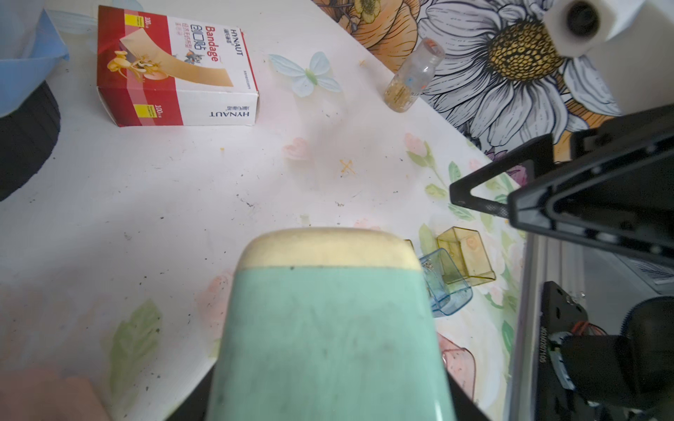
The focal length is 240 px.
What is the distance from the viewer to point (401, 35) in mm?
465

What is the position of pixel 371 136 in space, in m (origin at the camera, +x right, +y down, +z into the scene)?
(0.063, -0.095, 0.356)

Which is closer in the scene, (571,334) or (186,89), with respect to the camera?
(186,89)

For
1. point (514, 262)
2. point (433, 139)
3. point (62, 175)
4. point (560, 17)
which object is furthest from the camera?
point (433, 139)

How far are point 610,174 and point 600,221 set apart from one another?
0.72 inches

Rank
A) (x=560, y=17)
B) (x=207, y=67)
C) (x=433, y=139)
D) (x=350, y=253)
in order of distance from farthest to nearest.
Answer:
1. (x=433, y=139)
2. (x=207, y=67)
3. (x=560, y=17)
4. (x=350, y=253)

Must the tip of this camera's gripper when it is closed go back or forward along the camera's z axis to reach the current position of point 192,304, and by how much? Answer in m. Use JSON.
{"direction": "forward", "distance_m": 0.096}

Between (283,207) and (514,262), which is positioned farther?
(514,262)

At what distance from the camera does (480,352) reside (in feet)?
0.868

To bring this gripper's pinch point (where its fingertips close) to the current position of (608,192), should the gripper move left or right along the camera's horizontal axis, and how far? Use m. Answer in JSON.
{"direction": "right", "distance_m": 0.122}

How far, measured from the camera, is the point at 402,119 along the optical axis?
1.316ft

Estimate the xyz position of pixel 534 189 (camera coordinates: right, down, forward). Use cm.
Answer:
(9.1, -0.6, 10.5)

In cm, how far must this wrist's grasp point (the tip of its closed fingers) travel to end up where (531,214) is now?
10.3

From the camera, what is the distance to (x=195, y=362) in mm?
177

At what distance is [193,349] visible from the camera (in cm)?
18.0

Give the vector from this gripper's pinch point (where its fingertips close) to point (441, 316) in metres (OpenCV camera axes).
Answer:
(0.126, 0.069, 0.171)

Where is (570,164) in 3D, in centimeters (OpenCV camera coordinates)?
(10.4, -1.6, 10.2)

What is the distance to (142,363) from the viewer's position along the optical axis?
167 millimetres

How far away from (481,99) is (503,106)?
0.039 m

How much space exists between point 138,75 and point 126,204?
109 mm

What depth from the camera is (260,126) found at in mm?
291

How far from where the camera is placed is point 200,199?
0.229 m

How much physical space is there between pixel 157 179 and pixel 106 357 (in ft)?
0.442

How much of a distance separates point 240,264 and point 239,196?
19.5cm

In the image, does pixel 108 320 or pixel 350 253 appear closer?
pixel 350 253

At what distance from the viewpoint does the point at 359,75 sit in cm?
41.2

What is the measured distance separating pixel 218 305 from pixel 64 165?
17.3 cm
